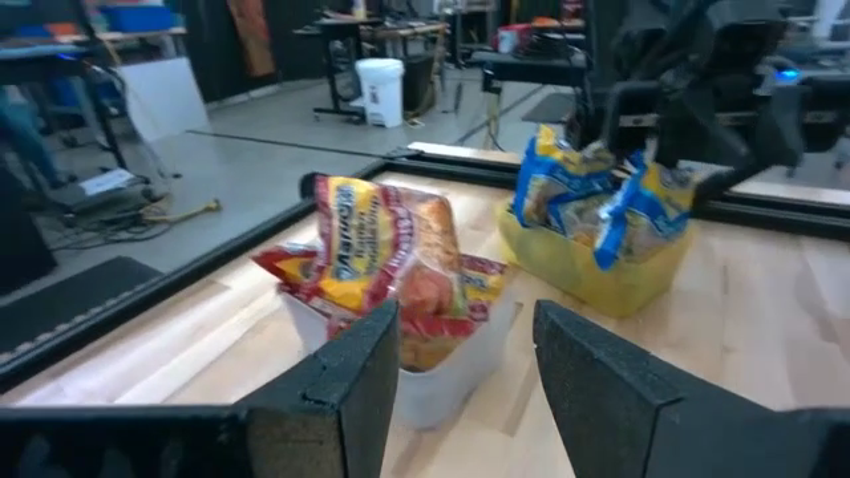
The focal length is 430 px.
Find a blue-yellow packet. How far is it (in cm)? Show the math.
Location: (644, 214)
Endpoints: (635, 260), (654, 164)
Size in the image = √((654 - 635)² + (260 - 164)²) = 98 px
Physical size ≈ 8.8 cm
Depth = focal length · physical size / size in the image = 430 · 8.8 / 98 = 38.6 cm
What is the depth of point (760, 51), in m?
0.334
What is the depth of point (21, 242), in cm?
208.5
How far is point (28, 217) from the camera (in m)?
2.090
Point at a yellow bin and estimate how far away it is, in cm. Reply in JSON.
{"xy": [618, 290], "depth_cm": 40.4}
